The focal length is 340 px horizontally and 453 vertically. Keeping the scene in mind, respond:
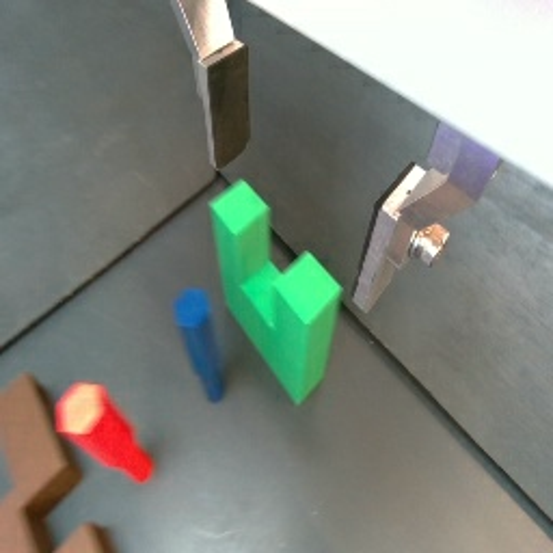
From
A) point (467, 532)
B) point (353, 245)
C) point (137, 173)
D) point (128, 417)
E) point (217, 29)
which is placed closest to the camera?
point (217, 29)

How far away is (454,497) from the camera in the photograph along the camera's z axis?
0.809 ft

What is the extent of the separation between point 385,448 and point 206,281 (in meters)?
0.196

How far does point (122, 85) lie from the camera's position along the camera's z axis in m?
0.337

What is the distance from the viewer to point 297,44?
13.32 inches

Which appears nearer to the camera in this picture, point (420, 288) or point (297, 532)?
point (297, 532)

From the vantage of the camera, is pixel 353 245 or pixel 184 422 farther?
pixel 353 245

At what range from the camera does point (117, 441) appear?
0.199m

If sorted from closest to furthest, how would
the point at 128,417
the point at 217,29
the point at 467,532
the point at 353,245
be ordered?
the point at 217,29 → the point at 467,532 → the point at 128,417 → the point at 353,245

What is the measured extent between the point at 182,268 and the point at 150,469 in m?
0.147

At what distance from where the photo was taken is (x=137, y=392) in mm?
286

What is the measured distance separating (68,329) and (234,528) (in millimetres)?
205

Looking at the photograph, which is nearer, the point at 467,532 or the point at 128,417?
the point at 467,532

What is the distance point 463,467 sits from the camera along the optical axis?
0.256m

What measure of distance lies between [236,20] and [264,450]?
0.344 meters

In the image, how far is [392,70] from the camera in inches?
2.83

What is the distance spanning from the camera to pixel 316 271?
0.705 ft

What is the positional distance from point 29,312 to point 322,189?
0.286 m

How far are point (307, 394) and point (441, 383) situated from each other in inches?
4.20

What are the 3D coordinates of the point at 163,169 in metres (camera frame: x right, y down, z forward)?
(-0.115, -0.088, 0.363)

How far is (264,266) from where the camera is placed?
0.274 m

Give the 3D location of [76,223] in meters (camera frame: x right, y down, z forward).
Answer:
(-0.186, -0.040, 0.323)

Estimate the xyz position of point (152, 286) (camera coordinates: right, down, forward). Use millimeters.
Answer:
(-117, 5, 335)
